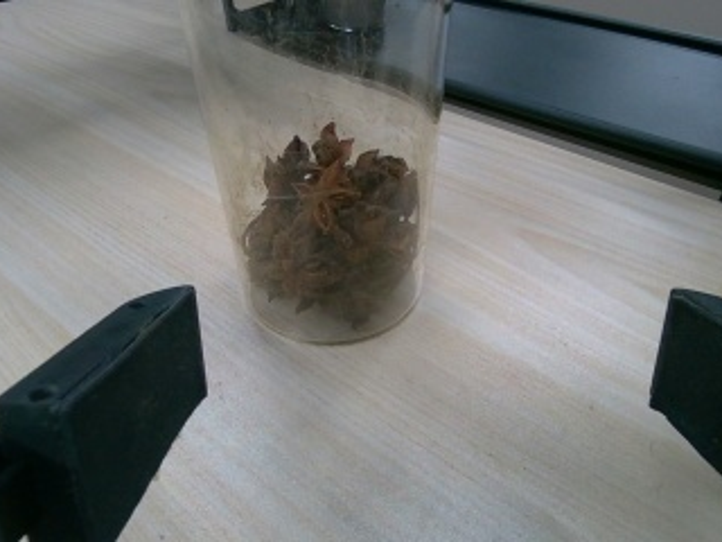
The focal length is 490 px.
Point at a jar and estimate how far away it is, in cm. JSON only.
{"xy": [319, 71], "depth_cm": 10.6}
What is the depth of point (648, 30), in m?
0.386
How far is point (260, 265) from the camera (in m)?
0.146
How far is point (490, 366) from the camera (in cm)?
15.5
